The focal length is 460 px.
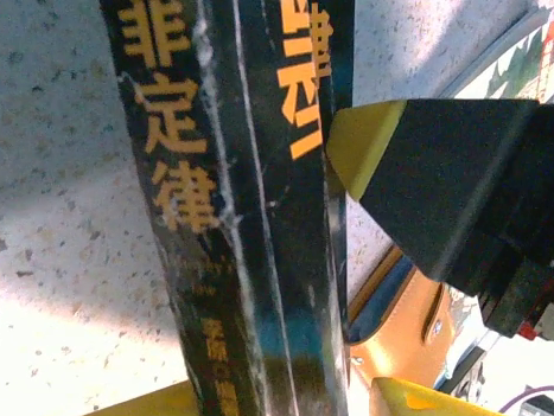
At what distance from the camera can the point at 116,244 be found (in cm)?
14.2

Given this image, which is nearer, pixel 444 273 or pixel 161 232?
pixel 161 232

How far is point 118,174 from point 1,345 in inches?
2.20

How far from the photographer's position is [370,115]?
14.8 centimetres

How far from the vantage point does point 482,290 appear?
13.9 cm

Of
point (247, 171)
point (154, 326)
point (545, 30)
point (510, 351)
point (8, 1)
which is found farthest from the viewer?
point (510, 351)

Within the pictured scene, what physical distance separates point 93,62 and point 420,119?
9.3cm

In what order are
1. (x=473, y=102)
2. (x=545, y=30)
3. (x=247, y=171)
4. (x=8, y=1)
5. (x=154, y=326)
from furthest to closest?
1. (x=545, y=30)
2. (x=154, y=326)
3. (x=473, y=102)
4. (x=8, y=1)
5. (x=247, y=171)

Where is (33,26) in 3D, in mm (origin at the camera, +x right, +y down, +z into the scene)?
(-58, -43, 113)

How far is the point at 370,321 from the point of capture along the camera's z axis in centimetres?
24.0

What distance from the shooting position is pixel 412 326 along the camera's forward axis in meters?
0.256

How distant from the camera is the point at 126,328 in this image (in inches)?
5.92

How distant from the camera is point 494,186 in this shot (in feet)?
0.435

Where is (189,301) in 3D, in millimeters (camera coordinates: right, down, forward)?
(-11, 12, 60)

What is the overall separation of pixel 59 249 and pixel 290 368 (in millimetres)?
88

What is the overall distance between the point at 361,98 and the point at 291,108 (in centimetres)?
15.2

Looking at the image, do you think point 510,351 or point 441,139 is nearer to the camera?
point 441,139

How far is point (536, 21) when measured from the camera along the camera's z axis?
1.064ft

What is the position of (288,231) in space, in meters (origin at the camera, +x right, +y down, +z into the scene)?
(0.002, 0.003, 0.067)

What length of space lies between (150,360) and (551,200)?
0.139 meters

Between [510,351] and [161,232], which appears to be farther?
[510,351]

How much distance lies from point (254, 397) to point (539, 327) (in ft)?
0.312

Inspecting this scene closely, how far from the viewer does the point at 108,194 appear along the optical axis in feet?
0.446
